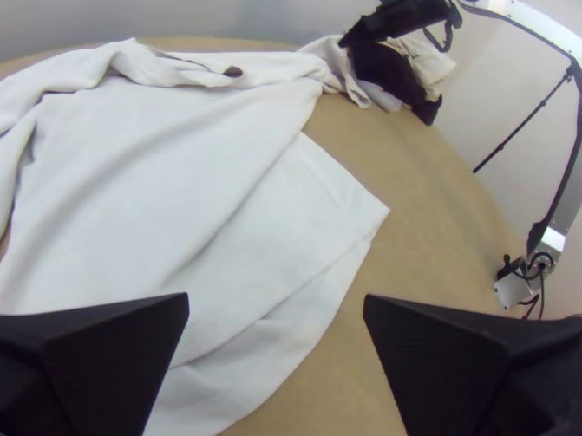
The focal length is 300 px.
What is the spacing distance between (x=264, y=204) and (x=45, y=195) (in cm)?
21.1

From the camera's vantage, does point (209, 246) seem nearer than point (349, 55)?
Yes

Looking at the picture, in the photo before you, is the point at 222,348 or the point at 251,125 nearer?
the point at 222,348

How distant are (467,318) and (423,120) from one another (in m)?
0.75

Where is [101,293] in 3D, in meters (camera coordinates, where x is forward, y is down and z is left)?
(0.187, 0.056, 0.141)

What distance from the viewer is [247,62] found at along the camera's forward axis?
0.41 meters

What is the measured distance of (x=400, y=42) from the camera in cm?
58.9

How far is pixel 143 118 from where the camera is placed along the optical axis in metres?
0.28

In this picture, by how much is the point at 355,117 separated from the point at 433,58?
0.33m

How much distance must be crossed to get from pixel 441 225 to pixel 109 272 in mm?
459

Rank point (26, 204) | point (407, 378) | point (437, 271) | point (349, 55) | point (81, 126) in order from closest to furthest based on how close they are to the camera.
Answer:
point (407, 378) < point (26, 204) < point (81, 126) < point (437, 271) < point (349, 55)

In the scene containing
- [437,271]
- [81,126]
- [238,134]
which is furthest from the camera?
[437,271]

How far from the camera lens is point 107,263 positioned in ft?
0.66

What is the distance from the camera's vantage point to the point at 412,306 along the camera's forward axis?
0.266 feet

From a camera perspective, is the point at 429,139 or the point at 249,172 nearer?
the point at 249,172

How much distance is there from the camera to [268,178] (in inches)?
12.63

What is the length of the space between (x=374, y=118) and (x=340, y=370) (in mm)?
473

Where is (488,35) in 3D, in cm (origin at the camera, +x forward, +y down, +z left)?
(122.0, -107.5, -117.5)

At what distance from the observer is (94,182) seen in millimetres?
218

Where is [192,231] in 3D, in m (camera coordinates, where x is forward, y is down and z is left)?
(0.244, 0.011, 0.083)

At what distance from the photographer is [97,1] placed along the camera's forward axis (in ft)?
1.19

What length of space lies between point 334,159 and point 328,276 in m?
0.18

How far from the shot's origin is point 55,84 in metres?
0.23
